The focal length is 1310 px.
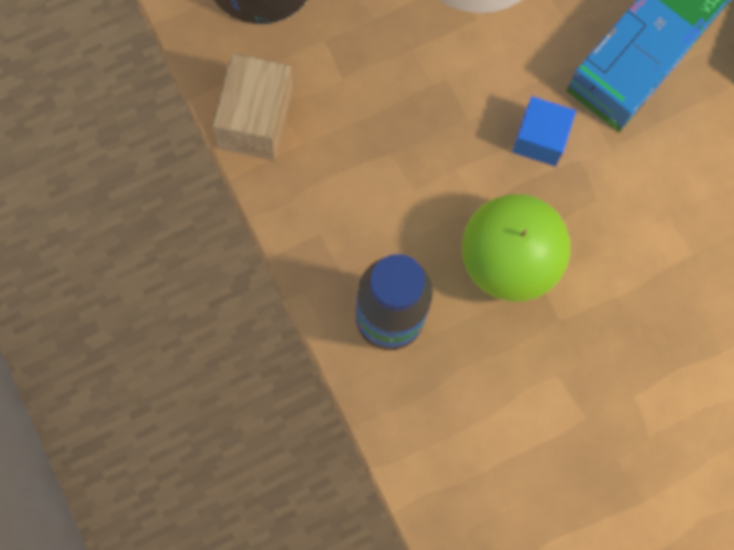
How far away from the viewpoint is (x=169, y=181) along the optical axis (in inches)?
66.80

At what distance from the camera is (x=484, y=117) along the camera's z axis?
34.19 inches

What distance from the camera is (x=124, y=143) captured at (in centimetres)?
170.7

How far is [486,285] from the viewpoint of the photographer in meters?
0.802

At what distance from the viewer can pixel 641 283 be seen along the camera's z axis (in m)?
0.845

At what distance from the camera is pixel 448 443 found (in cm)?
81.9

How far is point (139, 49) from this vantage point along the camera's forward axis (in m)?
1.737

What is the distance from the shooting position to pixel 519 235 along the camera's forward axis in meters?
0.786

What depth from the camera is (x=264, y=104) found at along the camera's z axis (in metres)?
0.817
